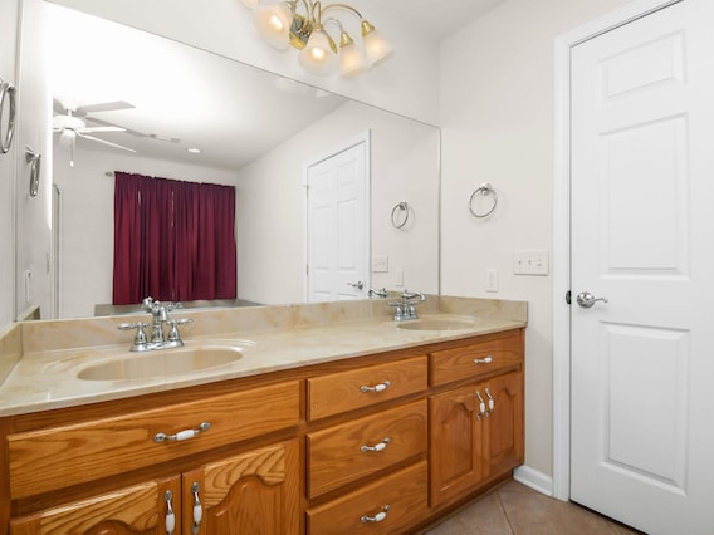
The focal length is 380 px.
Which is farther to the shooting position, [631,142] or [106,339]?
[631,142]

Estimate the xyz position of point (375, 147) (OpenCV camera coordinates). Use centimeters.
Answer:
(10, -66, 210)

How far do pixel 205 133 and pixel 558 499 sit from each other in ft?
7.36

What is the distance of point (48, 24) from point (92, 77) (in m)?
0.19

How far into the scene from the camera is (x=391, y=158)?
7.15 ft

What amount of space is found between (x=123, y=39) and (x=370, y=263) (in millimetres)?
1419

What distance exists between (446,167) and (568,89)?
0.71 meters

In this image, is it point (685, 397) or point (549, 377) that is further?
point (549, 377)

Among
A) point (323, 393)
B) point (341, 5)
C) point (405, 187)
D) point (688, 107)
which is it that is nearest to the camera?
point (323, 393)

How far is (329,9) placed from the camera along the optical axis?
183 cm

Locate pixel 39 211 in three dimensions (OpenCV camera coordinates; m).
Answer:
(-1.03, -0.18, 1.20)

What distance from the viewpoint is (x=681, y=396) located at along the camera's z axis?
145 centimetres

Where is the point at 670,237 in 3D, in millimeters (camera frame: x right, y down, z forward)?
(1190, -113, 1473)

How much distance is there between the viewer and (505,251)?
1980 millimetres

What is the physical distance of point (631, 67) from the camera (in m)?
1.57

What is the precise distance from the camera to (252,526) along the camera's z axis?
3.38ft

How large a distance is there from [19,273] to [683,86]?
2.37 meters

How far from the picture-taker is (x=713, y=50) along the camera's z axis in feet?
4.55

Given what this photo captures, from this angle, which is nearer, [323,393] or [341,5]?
[323,393]

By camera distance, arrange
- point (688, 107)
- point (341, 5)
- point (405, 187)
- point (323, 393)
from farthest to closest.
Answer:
point (405, 187)
point (341, 5)
point (688, 107)
point (323, 393)

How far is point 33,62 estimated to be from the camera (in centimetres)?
117

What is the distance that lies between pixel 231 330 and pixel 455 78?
1.88m

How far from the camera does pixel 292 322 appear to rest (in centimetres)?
176
